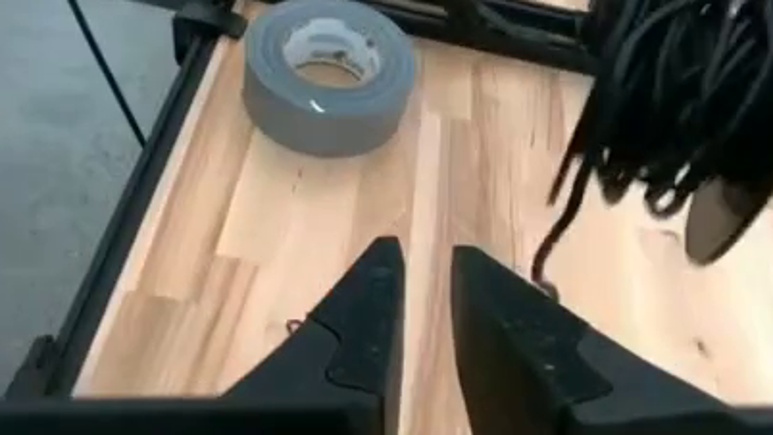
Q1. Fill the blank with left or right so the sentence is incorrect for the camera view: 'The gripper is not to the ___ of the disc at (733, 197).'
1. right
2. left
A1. 2

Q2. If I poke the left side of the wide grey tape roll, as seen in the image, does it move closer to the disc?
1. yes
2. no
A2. 1

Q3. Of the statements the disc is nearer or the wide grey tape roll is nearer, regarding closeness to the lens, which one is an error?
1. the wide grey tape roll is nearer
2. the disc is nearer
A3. 1

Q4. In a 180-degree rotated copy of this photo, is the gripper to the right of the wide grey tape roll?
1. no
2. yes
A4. 1

